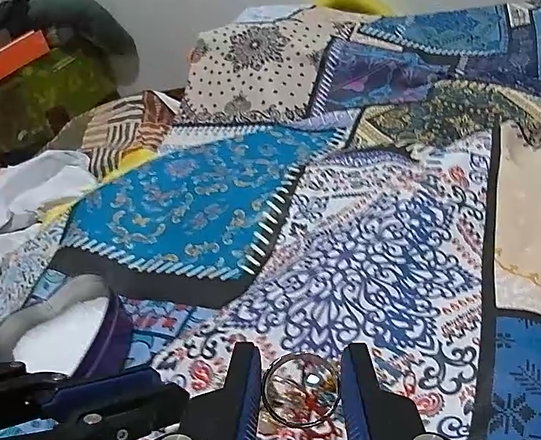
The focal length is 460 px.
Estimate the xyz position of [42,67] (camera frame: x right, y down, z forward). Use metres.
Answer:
(-0.827, -0.556, 1.464)

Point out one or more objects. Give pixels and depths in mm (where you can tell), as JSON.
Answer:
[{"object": "thin ring", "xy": [301, 394]}, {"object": "box", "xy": [69, 331], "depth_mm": 290}]

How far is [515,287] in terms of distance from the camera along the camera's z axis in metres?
0.213

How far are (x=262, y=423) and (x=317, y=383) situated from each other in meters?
0.030

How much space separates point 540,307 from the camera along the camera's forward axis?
198 millimetres

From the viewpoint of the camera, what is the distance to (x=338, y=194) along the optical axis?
0.357 m

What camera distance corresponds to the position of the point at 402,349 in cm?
19.4

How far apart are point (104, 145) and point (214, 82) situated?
547 mm

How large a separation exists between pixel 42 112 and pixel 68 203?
866mm

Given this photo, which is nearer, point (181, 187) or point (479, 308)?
point (479, 308)

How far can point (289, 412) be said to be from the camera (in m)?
0.187

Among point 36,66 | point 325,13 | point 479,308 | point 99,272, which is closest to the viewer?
point 479,308

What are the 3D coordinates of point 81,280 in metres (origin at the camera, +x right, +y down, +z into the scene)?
(-0.139, 0.043, 0.318)

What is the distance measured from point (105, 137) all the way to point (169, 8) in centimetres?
74.0

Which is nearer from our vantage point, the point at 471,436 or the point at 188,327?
the point at 471,436

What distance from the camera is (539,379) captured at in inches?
6.38

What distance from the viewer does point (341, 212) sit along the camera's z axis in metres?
0.313

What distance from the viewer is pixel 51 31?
1.460 meters
